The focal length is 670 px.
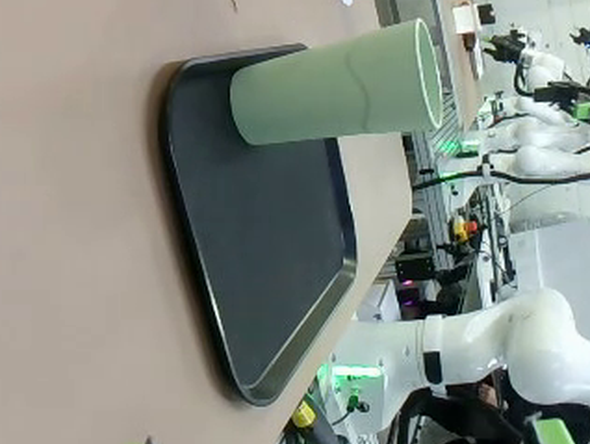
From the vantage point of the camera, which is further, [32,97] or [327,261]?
[327,261]

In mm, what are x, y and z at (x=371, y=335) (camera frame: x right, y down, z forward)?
(120, 179, 1050)

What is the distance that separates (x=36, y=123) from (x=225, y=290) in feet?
0.68

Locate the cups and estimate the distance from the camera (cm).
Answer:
[336, 90], 49.2 cm

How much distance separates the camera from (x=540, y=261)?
8.465 ft

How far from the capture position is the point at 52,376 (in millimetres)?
318

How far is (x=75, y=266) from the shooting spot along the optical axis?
1.132ft

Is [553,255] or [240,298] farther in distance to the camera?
[553,255]

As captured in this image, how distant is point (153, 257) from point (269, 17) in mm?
324

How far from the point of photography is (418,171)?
2.40 meters

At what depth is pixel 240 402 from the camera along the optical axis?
1.607ft

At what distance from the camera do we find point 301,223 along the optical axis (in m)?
0.65

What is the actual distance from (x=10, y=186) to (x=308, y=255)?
1.252 feet

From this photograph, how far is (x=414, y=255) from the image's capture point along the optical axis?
2.64m

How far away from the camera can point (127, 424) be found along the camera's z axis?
14.39 inches

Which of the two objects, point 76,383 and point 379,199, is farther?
point 379,199

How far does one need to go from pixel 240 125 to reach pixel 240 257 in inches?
4.16

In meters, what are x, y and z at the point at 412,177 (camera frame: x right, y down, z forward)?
(0.425, -0.161, 2.406)
